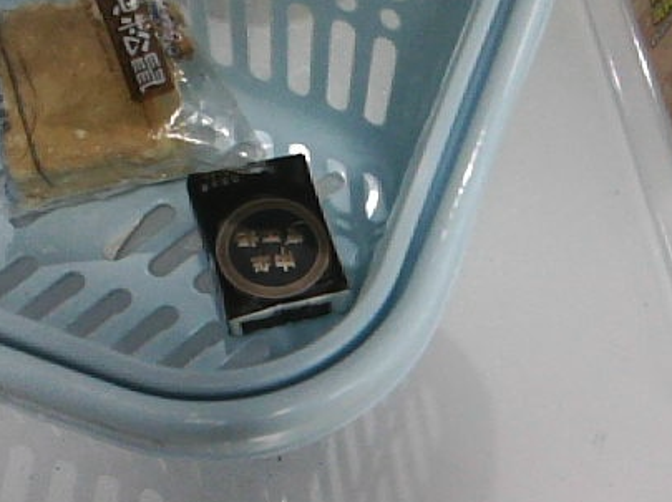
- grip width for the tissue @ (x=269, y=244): 5 centimetres
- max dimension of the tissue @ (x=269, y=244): 8 centimetres
